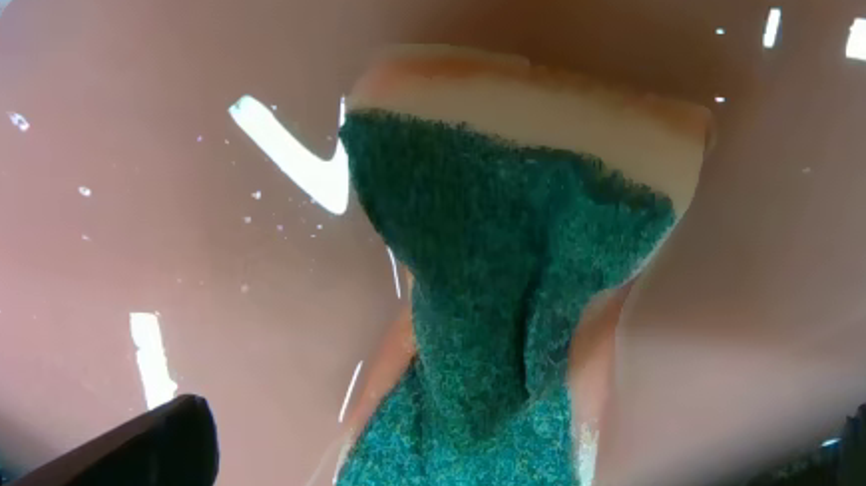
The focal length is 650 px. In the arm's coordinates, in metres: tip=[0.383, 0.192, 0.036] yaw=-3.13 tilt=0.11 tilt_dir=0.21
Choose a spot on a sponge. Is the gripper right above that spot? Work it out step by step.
Sponge: pixel (486, 339)
Spot straight below the gripper: (529, 395)
Error right in the picture ≈ -0.007 m
Error up in the picture ≈ 0.011 m
Picture right, in the arm's axes = (cos(yaw), sin(yaw)) = (cos(-3.13), sin(-3.13)) = (-1.000, -0.012)
Picture up, in the arm's axes = (-sin(yaw), cos(yaw)) = (0.012, -1.000)
Move = error right × picture right + error up × picture up = -0.007 × (-1.000, -0.012) + 0.011 × (0.012, -1.000) = (0.007, -0.011) m
Target = tip + move = (0.383, 0.192) + (0.007, -0.011) = (0.390, 0.181) m
Distance to move = √(0.007² + (-0.011)²) = 0.013 m
Lined up (within 0.02 m)? 0.013 < 0.02, so yes
